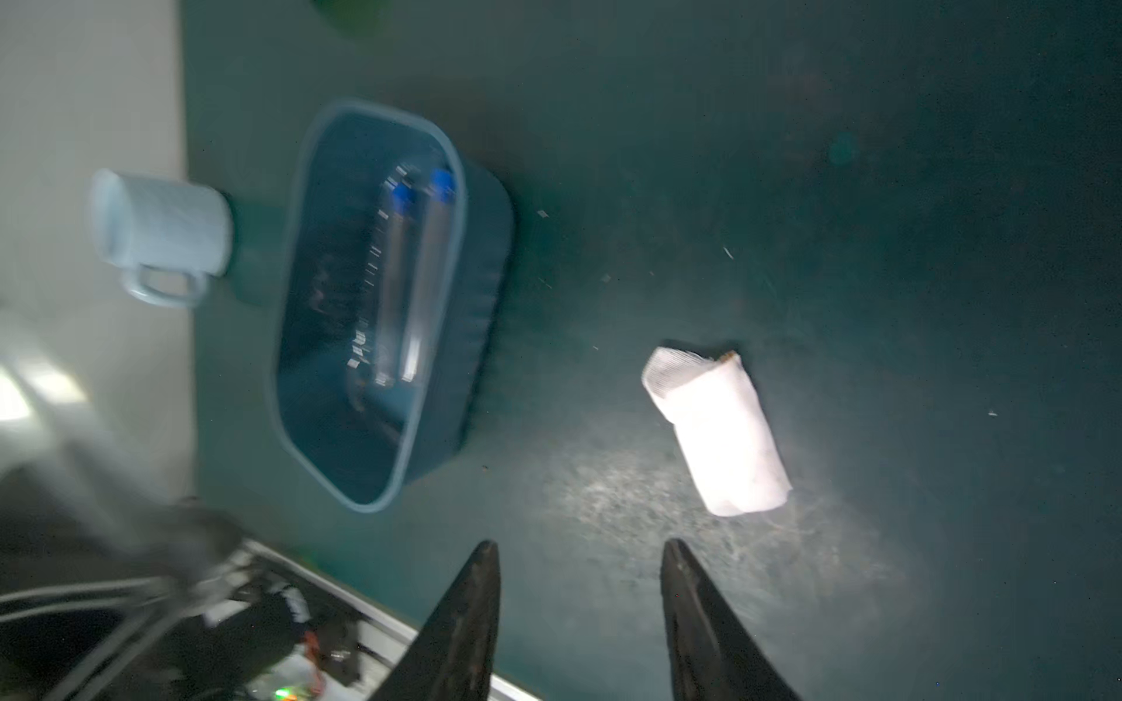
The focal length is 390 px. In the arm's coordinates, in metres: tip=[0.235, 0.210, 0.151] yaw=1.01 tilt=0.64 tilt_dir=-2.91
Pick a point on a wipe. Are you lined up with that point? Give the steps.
Wipe: at (716, 431)
Spot straight below the gripper: (700, 437)
Error right in the image ~ 0.009 m
Error up in the image ~ 0.003 m
Image right, in the arm's axes = (cos(yaw), sin(yaw)) = (cos(1.01), sin(1.01)) = (0.532, 0.847)
Image up, in the arm's axes = (-sin(yaw), cos(yaw)) = (-0.847, 0.532)
Move = error right * image right + error up * image up = 0.009 * (0.532, 0.847) + 0.003 * (-0.847, 0.532) = (0.002, 0.009) m
Goal = tip + move = (0.235, 0.210) + (0.002, 0.009) = (0.237, 0.219) m
Length of the move = sqrt(0.002**2 + 0.009**2) = 0.009 m
Lined up (within 0.02 m)? 0.009 < 0.02, so yes
